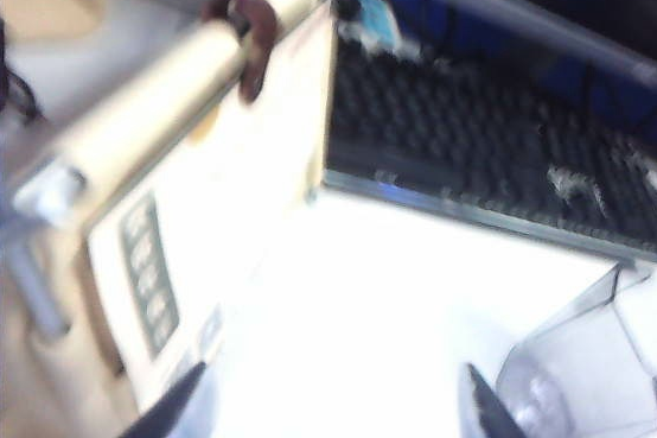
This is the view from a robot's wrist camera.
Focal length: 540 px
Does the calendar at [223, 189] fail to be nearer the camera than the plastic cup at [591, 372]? no
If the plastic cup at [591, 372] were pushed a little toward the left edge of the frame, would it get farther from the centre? no
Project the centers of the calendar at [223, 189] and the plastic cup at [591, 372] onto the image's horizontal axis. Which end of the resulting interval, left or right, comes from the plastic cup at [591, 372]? right
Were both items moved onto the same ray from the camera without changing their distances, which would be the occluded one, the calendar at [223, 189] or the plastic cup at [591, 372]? the plastic cup
